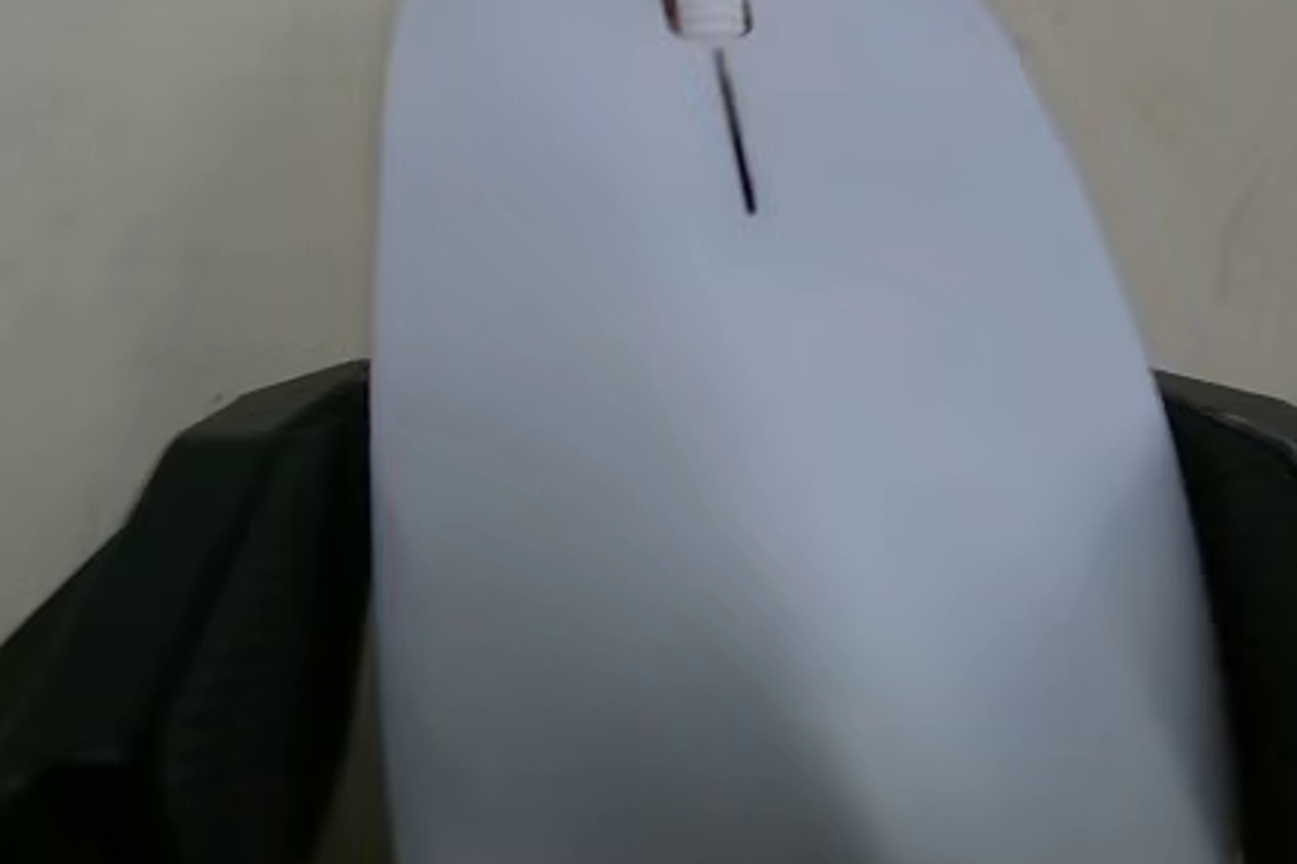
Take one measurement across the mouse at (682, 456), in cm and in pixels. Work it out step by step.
True size ≈ 5.7 cm
Opposite edges: (374, 456), (1175, 456)
Apparent size = 1175 - 374 = 801 px
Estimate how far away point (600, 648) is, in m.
0.073
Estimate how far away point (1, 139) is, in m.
0.118
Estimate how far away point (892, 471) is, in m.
0.078
